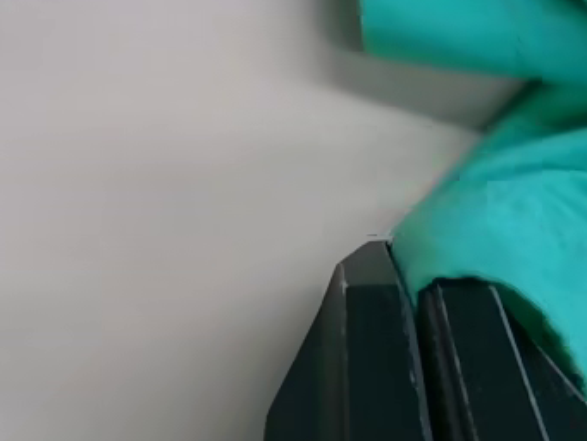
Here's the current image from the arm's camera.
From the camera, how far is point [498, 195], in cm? 8.9 centimeters
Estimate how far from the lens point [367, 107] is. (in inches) 4.1 inches
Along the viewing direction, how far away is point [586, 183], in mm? 100 millimeters
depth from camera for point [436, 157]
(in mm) 101 millimeters
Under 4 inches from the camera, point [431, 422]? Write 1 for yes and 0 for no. 1
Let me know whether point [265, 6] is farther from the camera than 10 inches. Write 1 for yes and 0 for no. 0
